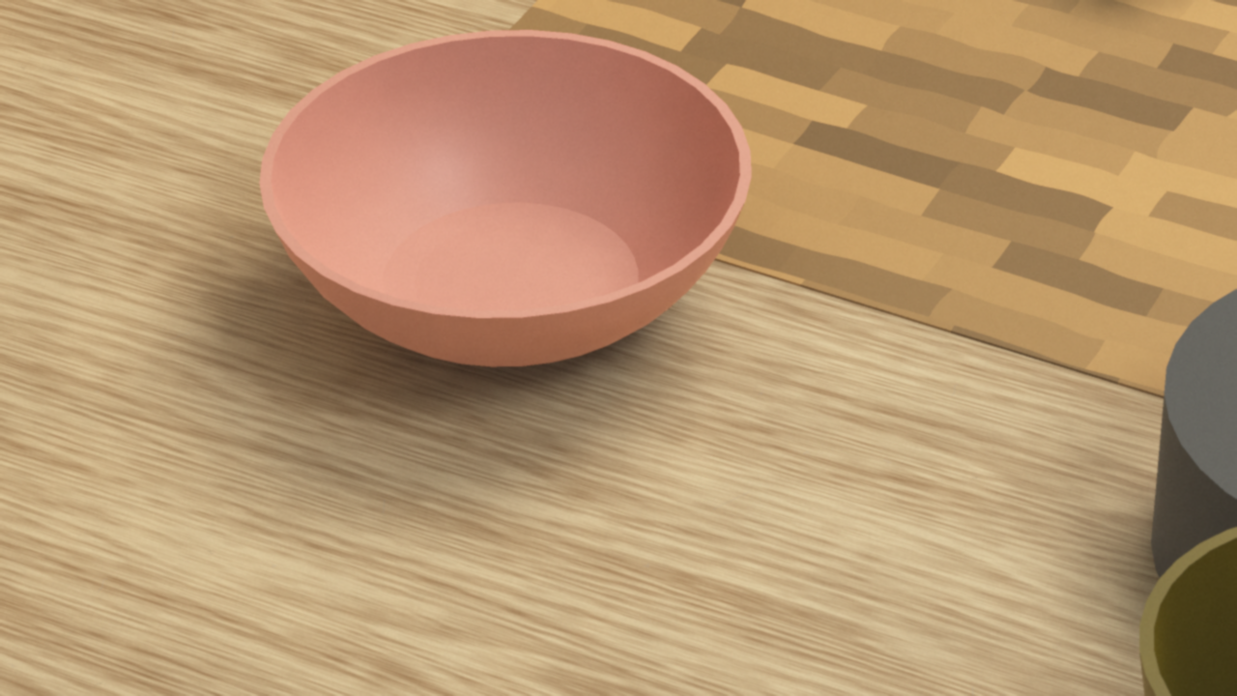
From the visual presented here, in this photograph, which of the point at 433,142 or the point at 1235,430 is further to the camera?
the point at 433,142

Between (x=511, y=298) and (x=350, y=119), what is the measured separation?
69 mm

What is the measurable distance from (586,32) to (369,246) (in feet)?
0.422

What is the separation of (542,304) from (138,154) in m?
0.140

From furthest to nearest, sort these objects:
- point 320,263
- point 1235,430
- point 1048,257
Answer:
point 1048,257
point 320,263
point 1235,430

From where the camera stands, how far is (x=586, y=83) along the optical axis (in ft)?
3.581

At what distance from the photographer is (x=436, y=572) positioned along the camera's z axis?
3.219 ft

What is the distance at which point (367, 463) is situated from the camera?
39.95 inches

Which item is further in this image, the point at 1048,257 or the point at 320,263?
the point at 1048,257

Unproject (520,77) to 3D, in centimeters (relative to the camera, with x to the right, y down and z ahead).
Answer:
(-2.7, -7.4, 109.5)

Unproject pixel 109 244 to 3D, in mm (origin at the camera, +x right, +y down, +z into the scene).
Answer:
(-140, -29, 1090)

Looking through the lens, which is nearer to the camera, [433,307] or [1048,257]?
[433,307]

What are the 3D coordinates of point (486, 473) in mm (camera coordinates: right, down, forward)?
(-34, 32, 1011)

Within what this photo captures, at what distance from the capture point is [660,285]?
3.298 ft

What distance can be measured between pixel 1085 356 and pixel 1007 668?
0.400ft

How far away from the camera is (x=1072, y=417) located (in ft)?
3.361

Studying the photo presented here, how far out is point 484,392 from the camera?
103.6cm

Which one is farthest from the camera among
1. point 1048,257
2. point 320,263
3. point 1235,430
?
point 1048,257

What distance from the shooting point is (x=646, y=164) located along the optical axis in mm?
1083

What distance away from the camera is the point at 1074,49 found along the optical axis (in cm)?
115.5

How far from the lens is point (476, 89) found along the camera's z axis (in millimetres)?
1095

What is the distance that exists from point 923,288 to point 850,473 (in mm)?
79

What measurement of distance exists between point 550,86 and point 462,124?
2.6cm
